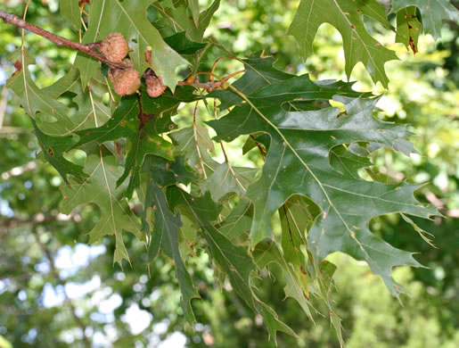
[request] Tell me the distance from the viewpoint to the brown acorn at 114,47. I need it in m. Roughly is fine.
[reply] 0.46m
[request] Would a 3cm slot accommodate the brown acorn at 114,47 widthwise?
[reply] Yep
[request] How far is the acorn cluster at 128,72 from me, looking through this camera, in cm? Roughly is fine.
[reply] 47cm
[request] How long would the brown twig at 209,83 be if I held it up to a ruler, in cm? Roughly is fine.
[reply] 4cm
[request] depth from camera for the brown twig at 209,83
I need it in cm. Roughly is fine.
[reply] 51cm
